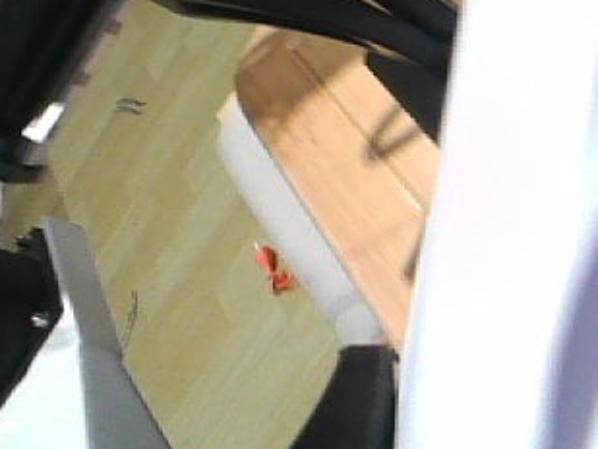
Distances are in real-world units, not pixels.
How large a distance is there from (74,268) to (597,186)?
1.512ft

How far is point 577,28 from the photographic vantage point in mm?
71

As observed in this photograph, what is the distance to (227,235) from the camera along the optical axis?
171.0 cm

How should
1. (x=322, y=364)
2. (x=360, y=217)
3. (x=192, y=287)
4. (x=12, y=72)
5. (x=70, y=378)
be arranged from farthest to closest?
1. (x=192, y=287)
2. (x=322, y=364)
3. (x=70, y=378)
4. (x=360, y=217)
5. (x=12, y=72)

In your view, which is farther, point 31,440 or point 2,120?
point 31,440

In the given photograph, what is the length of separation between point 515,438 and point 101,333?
1.383 feet

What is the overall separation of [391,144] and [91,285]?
8.13 inches

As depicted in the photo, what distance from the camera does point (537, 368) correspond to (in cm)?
7.1

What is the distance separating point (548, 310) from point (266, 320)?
1.481 meters

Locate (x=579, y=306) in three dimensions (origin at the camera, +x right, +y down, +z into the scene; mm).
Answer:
(20, 6, 69)

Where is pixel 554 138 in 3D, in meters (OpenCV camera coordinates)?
(0.020, -0.007, 0.072)

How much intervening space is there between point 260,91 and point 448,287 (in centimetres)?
38.4

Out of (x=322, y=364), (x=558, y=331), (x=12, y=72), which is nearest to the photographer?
(x=558, y=331)

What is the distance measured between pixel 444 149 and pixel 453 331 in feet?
0.064

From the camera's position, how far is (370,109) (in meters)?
0.388

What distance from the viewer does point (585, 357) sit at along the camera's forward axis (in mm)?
69

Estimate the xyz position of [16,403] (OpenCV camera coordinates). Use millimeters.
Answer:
(-133, 85, 482)

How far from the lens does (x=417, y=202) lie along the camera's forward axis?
347 mm

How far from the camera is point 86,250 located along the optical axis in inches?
20.88

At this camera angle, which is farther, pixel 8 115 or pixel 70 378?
pixel 70 378

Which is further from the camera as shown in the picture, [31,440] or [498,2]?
[31,440]

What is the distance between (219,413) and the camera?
5.100 feet

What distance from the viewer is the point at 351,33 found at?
0.732ft
